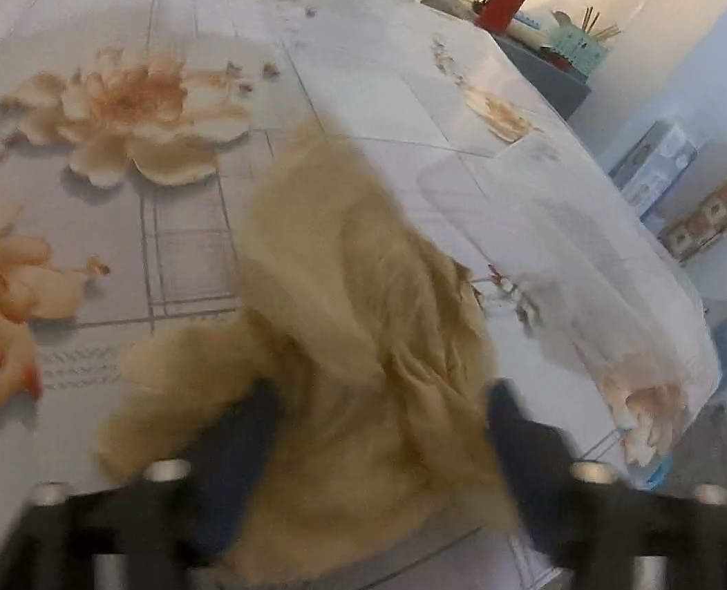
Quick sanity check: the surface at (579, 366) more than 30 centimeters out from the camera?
no

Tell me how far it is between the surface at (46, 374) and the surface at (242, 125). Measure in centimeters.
It's about 15.2 centimeters.

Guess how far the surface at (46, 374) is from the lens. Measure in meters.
Its depth is about 0.103 meters.

